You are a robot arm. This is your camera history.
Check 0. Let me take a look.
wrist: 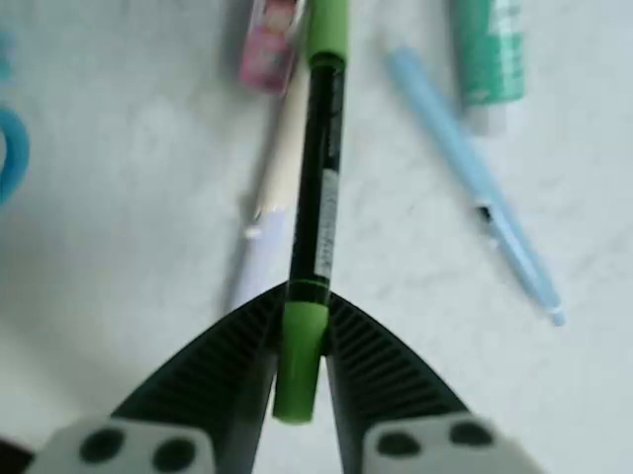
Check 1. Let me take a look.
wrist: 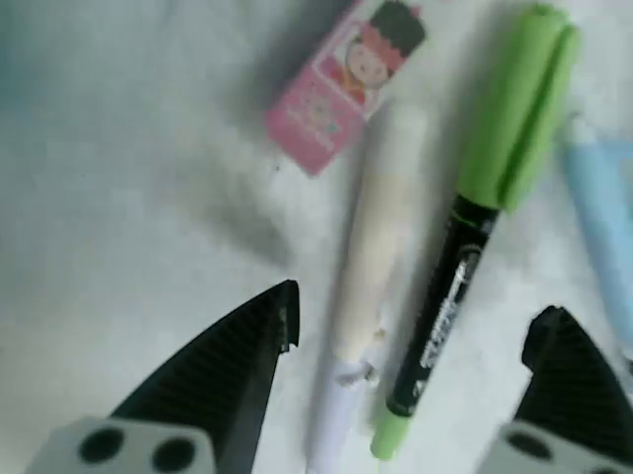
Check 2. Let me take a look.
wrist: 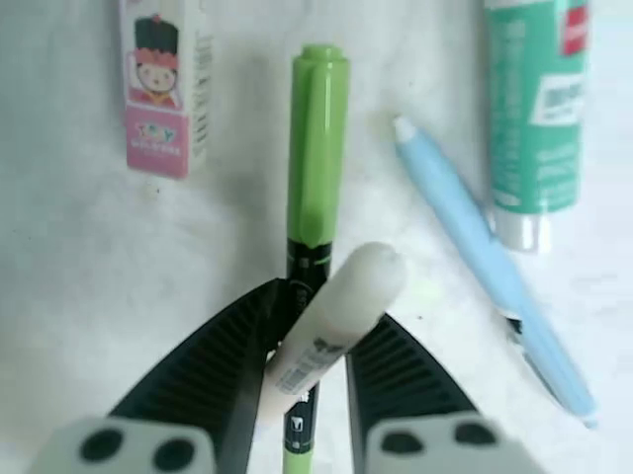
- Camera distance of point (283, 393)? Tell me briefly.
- Point (283, 393) is at a depth of 119 millimeters.
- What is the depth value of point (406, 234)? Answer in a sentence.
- In this image, the depth of point (406, 234) is roughly 136 millimeters.
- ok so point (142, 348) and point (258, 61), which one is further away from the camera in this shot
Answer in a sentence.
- When point (142, 348) and point (258, 61) are compared by camera distance, the farther is point (142, 348).
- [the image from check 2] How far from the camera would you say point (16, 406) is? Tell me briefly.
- Point (16, 406) has a depth from the camera of 194 millimeters.
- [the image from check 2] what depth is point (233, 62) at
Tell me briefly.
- The camera's distance to point (233, 62) comes out to 114 millimeters.
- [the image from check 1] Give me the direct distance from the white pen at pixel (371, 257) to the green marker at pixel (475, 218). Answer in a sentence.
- The white pen at pixel (371, 257) and the green marker at pixel (475, 218) are 31 millimeters apart.
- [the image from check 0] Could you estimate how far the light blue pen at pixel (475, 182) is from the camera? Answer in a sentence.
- From where the picture was taken, the light blue pen at pixel (475, 182) is about 176 millimeters away.
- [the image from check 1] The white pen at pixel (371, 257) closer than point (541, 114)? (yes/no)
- no
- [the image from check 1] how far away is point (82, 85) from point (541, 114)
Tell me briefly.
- As the crow flies, point (541, 114) to point (82, 85) is 114 millimeters.
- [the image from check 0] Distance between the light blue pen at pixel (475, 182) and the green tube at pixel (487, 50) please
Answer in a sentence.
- The light blue pen at pixel (475, 182) and the green tube at pixel (487, 50) sit about 48 millimeters from each other.
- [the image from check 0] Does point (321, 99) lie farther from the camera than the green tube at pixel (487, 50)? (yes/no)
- no
